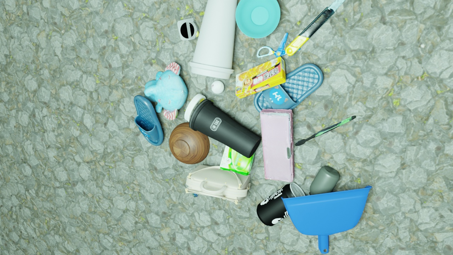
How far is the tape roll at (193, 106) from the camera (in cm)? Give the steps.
Endpoints: (202, 94), (184, 119)
Physical span: about 9.5 cm
Span in pixels = sqrt((202 - 184)^2 + (119 - 94)^2) = 31 px
Focal length: about 320 px
Depth = focal length * physical span / span in pixels = 320 * 9.5 / 31 = 98.1 cm
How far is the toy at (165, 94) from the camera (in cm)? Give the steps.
Endpoints: (148, 81), (174, 119)
Physical span: about 14.8 cm
Span in pixels = sqrt((174 - 148)^2 + (119 - 81)^2) = 46 px
Depth = focal length * physical span / span in pixels = 320 * 14.8 / 46 = 103.0 cm
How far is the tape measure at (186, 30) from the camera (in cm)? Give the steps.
Endpoints: (185, 18), (190, 40)
Physical span: about 6.7 cm
Span in pixels = sqrt((190 - 185)^2 + (40 - 18)^2) = 23 px
Depth = focal length * physical span / span in pixels = 320 * 6.7 / 23 = 93.2 cm
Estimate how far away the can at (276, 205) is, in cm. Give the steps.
Endpoints: (259, 219), (302, 189)
Physical span: about 16.2 cm
Span in pixels = sqrt((302 - 259)^2 + (219 - 189)^2) = 52 px
Depth = focal length * physical span / span in pixels = 320 * 16.2 / 52 = 99.7 cm
